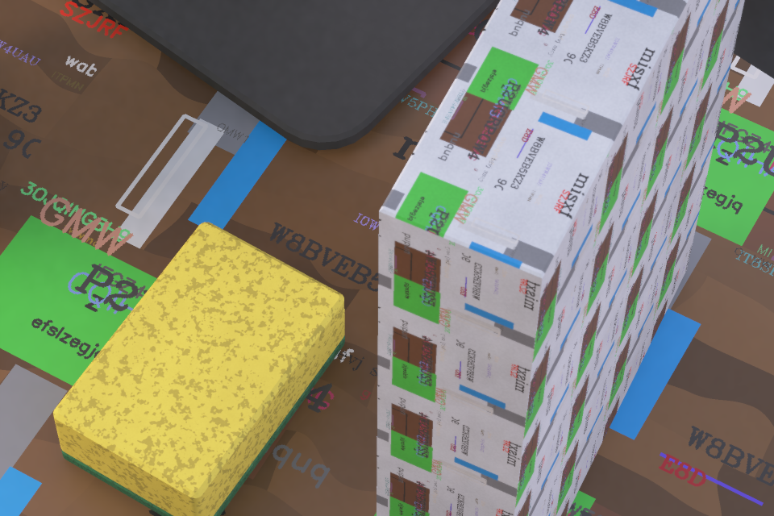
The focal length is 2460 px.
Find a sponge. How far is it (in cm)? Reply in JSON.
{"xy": [201, 376], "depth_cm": 98.1}
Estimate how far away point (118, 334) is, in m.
0.990
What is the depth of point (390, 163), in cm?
108.0
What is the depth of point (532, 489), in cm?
86.9
